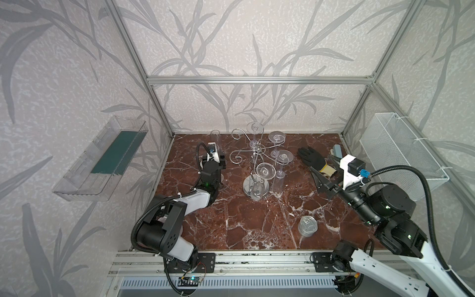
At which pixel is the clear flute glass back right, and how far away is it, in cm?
(276, 136), 77.1 cm
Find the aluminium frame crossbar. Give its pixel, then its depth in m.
(149, 81), 0.961 m
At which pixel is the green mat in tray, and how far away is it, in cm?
(122, 150), 65.6 cm
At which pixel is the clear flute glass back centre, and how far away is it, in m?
(255, 128), 0.768 m
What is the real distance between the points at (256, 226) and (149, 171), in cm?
67.0
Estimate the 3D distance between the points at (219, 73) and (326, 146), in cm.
78.6
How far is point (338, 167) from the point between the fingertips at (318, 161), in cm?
6.5
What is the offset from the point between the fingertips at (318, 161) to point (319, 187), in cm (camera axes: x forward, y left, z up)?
-3.4, 0.9, -7.5
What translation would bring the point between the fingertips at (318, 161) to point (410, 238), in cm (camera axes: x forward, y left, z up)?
-14.5, -15.4, -16.7
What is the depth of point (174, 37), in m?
0.826
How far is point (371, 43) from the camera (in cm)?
85.4
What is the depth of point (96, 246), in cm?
67.3
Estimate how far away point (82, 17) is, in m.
0.622
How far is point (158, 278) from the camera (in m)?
0.722
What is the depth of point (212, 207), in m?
0.910
